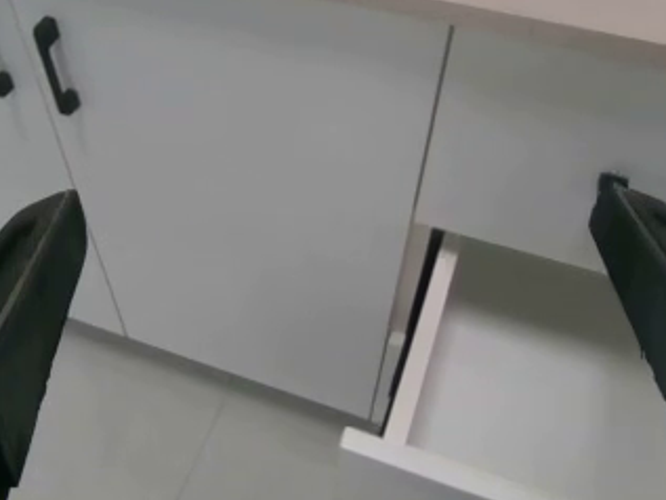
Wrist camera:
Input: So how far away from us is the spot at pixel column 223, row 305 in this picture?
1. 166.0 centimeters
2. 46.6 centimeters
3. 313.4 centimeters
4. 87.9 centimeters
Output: 4
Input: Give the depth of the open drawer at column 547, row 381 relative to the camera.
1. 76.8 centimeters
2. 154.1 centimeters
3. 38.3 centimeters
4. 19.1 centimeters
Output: 1
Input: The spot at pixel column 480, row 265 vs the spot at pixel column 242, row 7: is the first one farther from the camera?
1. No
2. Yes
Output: 2
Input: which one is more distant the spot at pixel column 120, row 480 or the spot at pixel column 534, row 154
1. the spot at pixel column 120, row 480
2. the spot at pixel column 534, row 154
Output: 1
